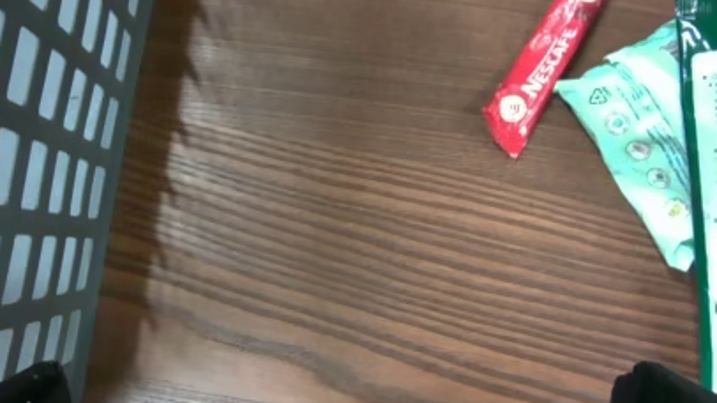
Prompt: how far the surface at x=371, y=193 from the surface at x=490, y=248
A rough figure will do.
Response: Roughly 7cm in a straight line.

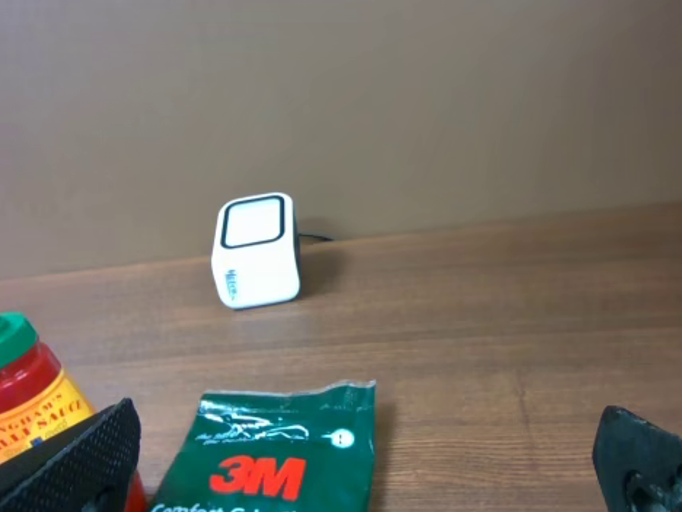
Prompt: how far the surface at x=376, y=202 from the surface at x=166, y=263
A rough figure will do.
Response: Roughly 31cm in a straight line.

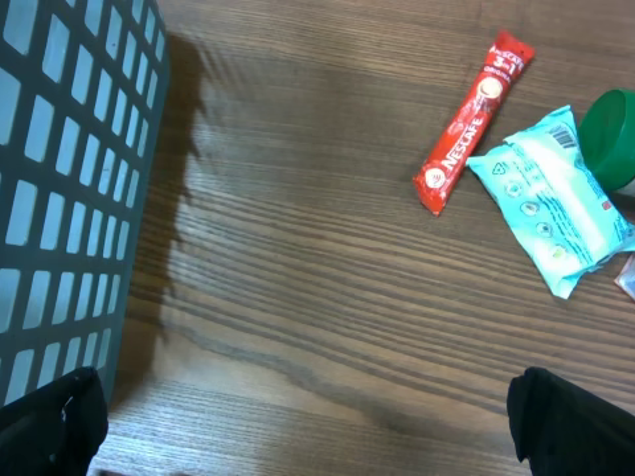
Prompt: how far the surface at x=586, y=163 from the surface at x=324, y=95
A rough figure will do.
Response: Roughly 20cm in a straight line.

